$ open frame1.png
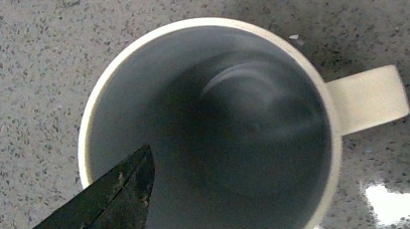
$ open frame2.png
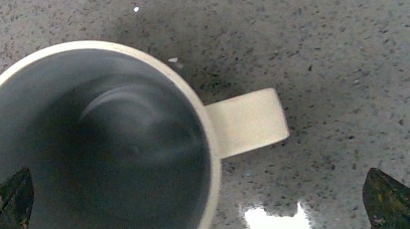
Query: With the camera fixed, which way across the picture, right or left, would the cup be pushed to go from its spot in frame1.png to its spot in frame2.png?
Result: left
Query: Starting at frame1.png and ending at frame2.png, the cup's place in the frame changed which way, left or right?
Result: left
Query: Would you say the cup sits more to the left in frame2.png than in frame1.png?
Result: yes
